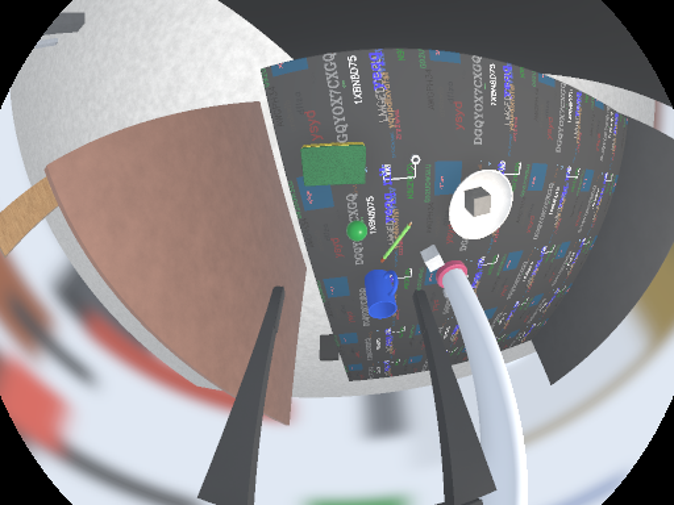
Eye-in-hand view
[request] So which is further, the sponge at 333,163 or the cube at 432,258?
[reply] The cube
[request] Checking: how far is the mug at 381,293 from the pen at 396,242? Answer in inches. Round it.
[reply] 5 inches
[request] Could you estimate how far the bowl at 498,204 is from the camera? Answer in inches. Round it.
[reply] 17 inches
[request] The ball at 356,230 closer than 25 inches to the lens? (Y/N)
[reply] Y
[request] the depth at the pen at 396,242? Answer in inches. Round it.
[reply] 20 inches
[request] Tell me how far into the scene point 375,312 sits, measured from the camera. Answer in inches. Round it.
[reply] 21 inches
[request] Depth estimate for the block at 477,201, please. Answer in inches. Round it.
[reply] 15 inches
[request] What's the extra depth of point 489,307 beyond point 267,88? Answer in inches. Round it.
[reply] 15 inches
